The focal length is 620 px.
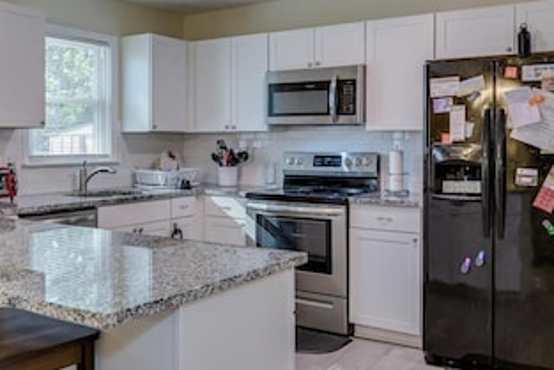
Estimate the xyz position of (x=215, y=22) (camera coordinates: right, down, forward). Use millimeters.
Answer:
(-544, -1422, 5324)

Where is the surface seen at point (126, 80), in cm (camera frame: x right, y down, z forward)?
(-119, -82, 475)

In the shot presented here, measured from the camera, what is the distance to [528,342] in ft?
11.6

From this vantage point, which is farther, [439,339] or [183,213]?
[183,213]

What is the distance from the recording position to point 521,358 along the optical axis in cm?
354

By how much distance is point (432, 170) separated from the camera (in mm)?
3668

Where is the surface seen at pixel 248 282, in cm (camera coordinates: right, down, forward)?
(-9, 27, 180)

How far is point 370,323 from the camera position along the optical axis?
4137 millimetres

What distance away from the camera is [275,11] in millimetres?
5010

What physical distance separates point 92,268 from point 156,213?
2.57 m

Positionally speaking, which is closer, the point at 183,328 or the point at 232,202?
the point at 183,328

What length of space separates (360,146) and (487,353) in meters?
1.65

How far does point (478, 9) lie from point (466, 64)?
2.05 feet

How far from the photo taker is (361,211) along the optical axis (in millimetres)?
4086

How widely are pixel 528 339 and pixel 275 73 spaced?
2.34m

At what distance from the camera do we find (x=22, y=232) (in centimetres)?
229

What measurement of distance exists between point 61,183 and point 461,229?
2607 millimetres

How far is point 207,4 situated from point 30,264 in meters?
3.77

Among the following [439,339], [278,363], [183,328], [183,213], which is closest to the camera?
[183,328]

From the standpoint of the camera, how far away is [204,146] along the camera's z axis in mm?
5373

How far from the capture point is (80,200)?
368 cm

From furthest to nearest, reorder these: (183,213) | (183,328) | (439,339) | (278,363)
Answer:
(183,213), (439,339), (278,363), (183,328)
